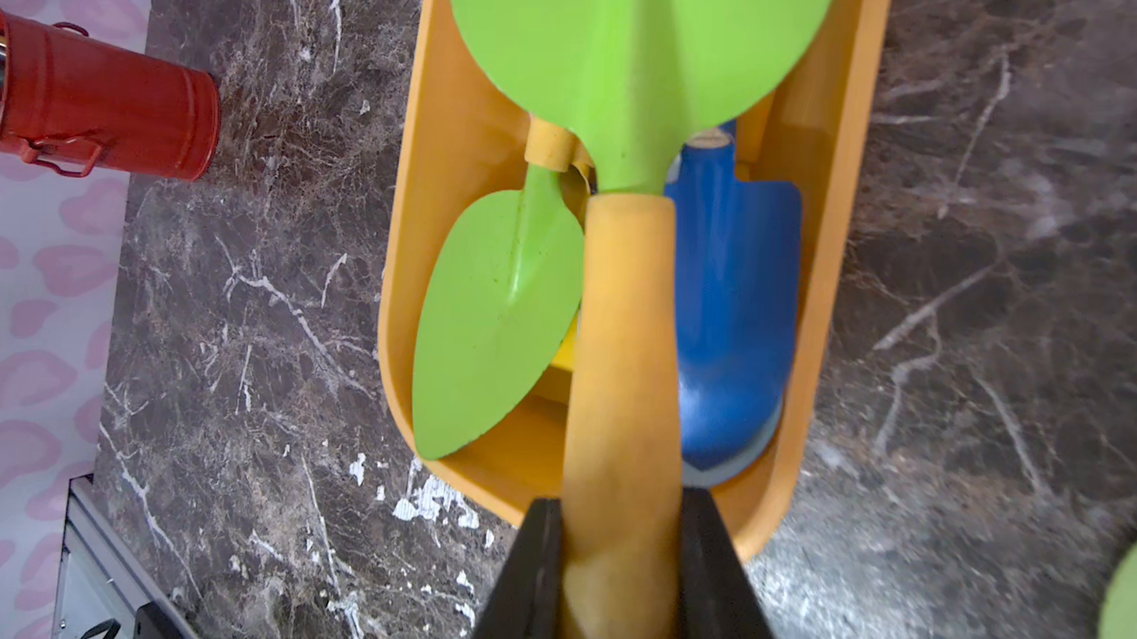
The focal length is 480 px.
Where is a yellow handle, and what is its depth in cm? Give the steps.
Location: (621, 470)
Edges: (567, 435), (680, 438)
Apparent size = √((680 − 567)² + (438 − 435)²) = 113 px
Real size ≈ 1.8 cm
Depth = focal length × real size ÷ apparent size = 480 × 1.8 ÷ 113 = 7.6 cm
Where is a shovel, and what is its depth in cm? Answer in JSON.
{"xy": [502, 298], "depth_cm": 18.8}
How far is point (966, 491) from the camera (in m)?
0.156
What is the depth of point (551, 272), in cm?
18.1
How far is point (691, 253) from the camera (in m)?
0.164
